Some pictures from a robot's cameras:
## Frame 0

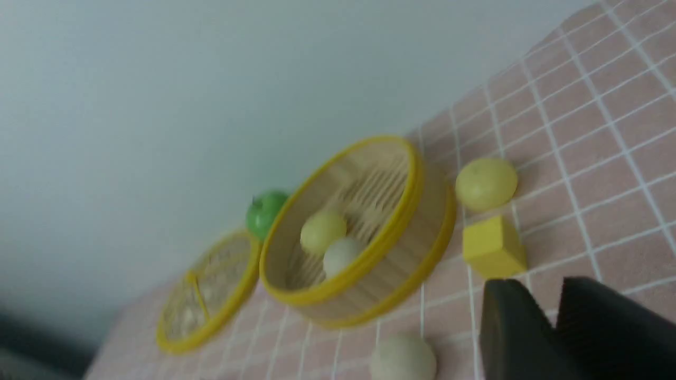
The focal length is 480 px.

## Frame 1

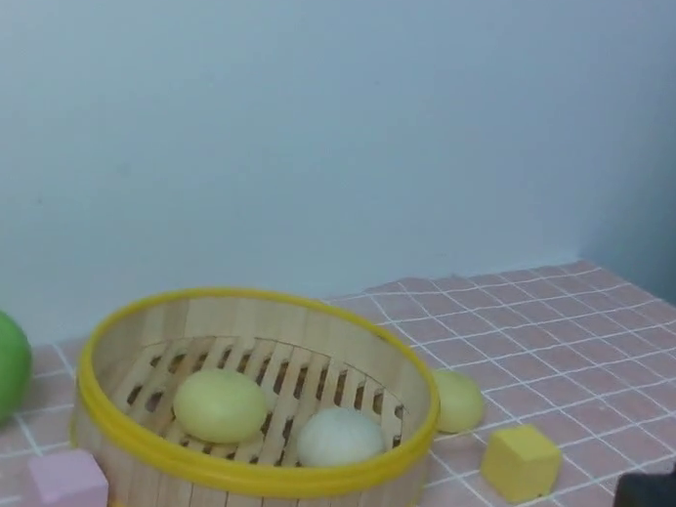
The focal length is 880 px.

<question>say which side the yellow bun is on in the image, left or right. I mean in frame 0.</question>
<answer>right</answer>
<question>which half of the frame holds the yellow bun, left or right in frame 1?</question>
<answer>left</answer>
